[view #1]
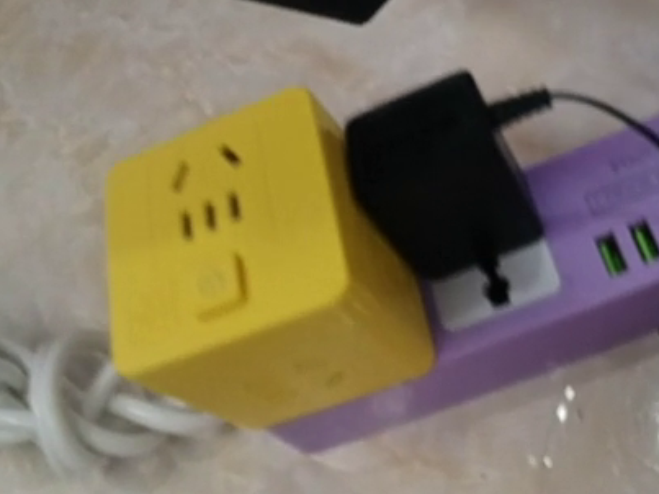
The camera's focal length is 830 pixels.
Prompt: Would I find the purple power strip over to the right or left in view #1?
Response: right

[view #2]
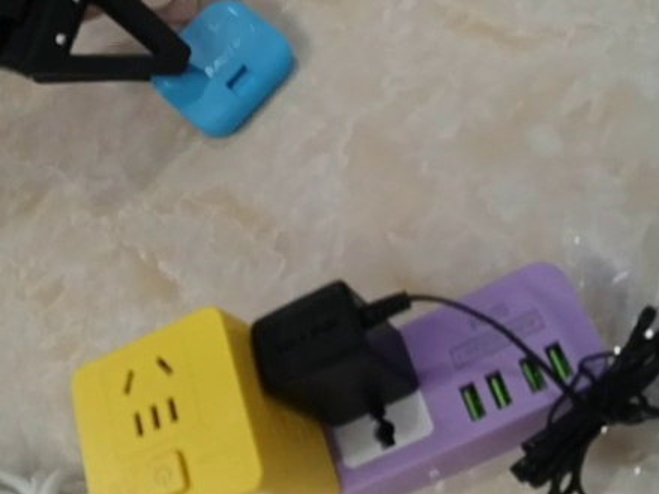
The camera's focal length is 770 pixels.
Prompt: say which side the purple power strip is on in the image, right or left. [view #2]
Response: right

